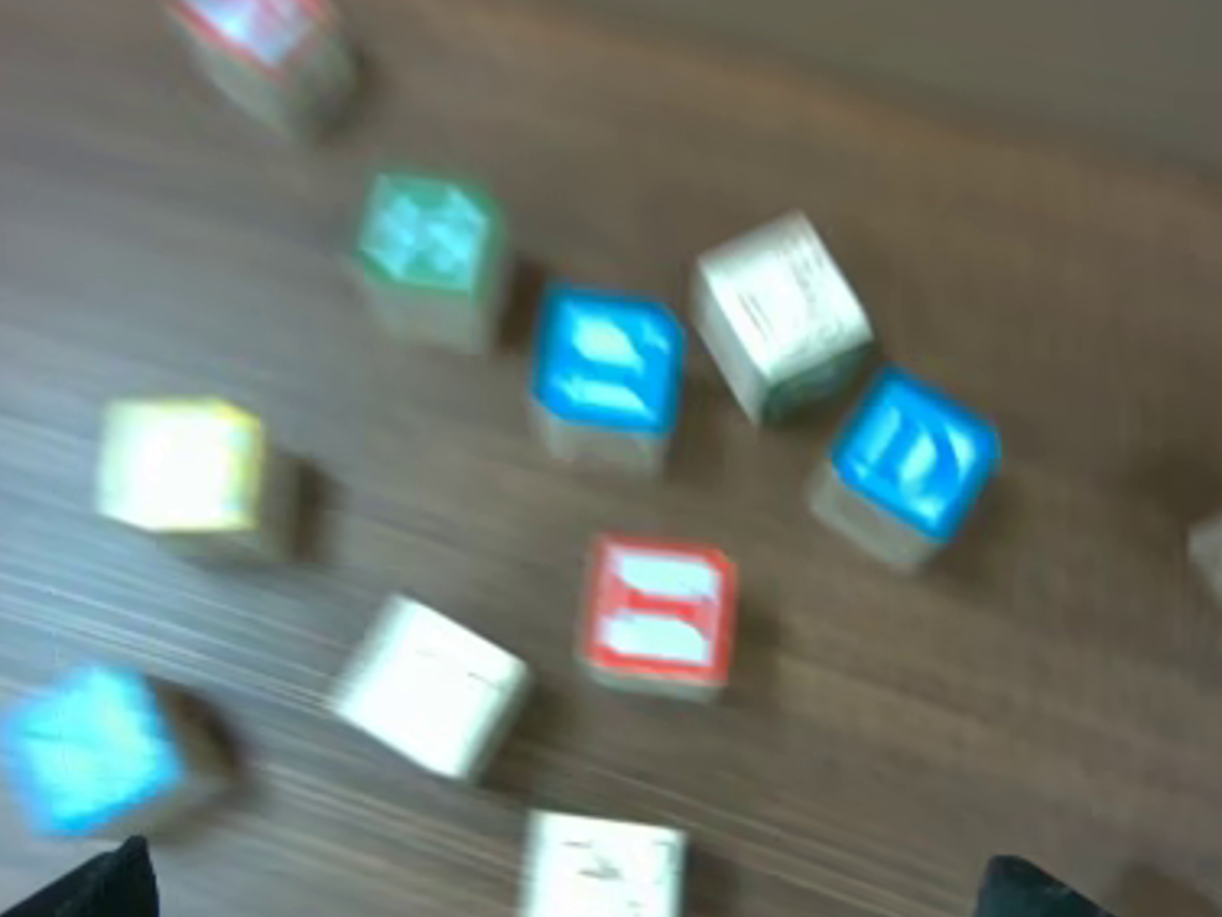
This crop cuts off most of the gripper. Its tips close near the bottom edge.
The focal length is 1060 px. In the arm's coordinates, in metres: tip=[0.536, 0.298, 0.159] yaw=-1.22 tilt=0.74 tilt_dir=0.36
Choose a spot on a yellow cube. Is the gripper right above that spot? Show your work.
Yellow cube: at (193, 476)
Spot straight below the gripper: (571, 877)
Error right in the picture: about -0.090 m
Error up in the picture: about 0.091 m
Picture right, in the arm's axes = (cos(yaw), sin(yaw)) = (cos(-1.22), sin(-1.22)) = (0.344, -0.939)
Picture up, in the arm's axes = (-sin(yaw), cos(yaw)) = (0.939, 0.344)
Move = error right * picture right + error up * picture up = -0.090 * (0.344, -0.939) + 0.091 * (0.939, 0.344) = (0.054, 0.116) m
New position = tip + move = (0.536, 0.298) + (0.054, 0.116) = (0.590, 0.414) m
Length of the move = sqrt(0.054^2 + 0.116^2) = 0.128 m
Lined up (within 0.02 m)? 0.128 >= 0.02, so no
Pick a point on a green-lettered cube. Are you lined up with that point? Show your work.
Green-lettered cube: at (430, 242)
Spot straight below the gripper: (571, 877)
Error right in the picture: about -0.036 m
Error up in the picture: about 0.153 m
Picture right, in the arm's axes = (cos(yaw), sin(yaw)) = (cos(-1.22), sin(-1.22)) = (0.344, -0.939)
Picture up, in the arm's axes = (-sin(yaw), cos(yaw)) = (0.939, 0.344)
Move = error right * picture right + error up * picture up = -0.036 * (0.344, -0.939) + 0.153 * (0.939, 0.344) = (0.131, 0.086) m
New position = tip + move = (0.536, 0.298) + (0.131, 0.086) = (0.667, 0.384) m
Length of the move = sqrt(0.131^2 + 0.086^2) = 0.157 m
Lined up (within 0.02 m)? 0.157 >= 0.02, so no
